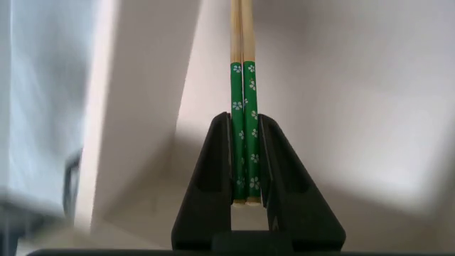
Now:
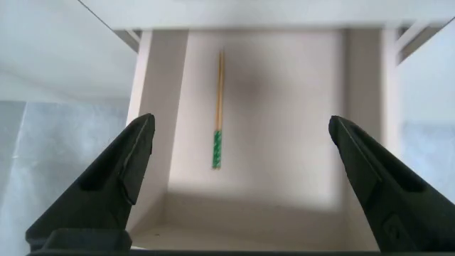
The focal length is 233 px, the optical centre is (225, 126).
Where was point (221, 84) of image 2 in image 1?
out of view
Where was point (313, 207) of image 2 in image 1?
[386, 205]
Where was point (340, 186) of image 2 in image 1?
[450, 190]
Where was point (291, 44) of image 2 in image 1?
out of view
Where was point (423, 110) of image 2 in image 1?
out of view
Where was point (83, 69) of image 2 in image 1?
out of view
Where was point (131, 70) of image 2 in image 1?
out of view
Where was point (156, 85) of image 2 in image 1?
out of view
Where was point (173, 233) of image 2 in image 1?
[174, 203]
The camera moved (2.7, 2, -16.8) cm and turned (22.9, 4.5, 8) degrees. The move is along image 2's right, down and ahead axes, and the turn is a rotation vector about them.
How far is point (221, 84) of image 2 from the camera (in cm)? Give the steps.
In image 1: out of view, so can't triangulate
Depth ≈ 42.9 cm
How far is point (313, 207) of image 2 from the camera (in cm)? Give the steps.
In image 1: (386, 205)
Lens distortion: small
Corrected for the turn = (386, 205) rotated by (-22.9, -4.5, -8) degrees = (410, 294)
Disparity in x = 410 − 313 = 97 px
Pixels from centre = 410 − 225 = 185 px
Depth = (focal length × move right − pixels from centre × move ahead) ÷ disparity = (233 × 2.7 − 185 × (-16.8)) ÷ 97 = (629.1 − (-3108)) ÷ 97 = 3737.1 ÷ 97 = 38.5 cm
